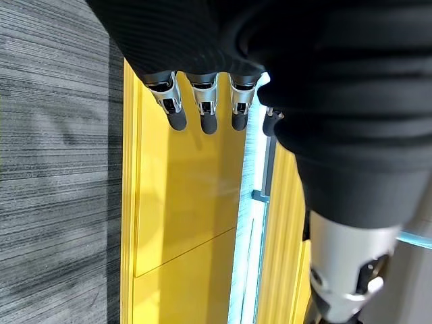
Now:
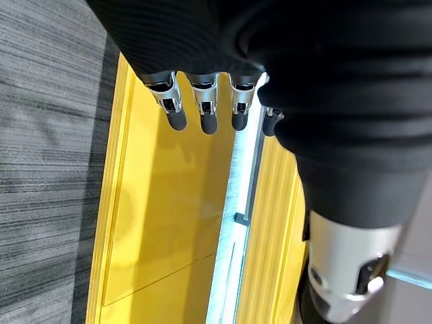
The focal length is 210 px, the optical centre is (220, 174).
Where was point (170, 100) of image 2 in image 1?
on the gripper
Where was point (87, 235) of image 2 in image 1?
[114, 214]
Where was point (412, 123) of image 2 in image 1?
on the gripper
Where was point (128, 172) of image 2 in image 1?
[146, 150]
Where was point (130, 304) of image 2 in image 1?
[160, 275]
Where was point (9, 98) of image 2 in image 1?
[25, 84]
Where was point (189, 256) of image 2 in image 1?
[211, 231]
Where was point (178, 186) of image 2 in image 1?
[195, 163]
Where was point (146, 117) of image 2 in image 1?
hidden
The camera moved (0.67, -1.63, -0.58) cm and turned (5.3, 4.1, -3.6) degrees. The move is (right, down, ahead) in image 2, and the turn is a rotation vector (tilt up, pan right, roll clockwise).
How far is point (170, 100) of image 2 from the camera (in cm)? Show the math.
Match in image 1: it moves with the camera, so can't triangulate
Estimated depth ≈ 14.4 cm
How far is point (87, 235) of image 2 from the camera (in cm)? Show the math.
Match in image 1: (114, 214)
Lens distortion: small
Corrected for the turn = (114, 214) rotated by (-5.3, -4.1, 3.6) degrees = (89, 229)
Parallax in y = 229 - 235 = -6 px, too small to triangulate
Estimated depth ≈ 59.8 cm
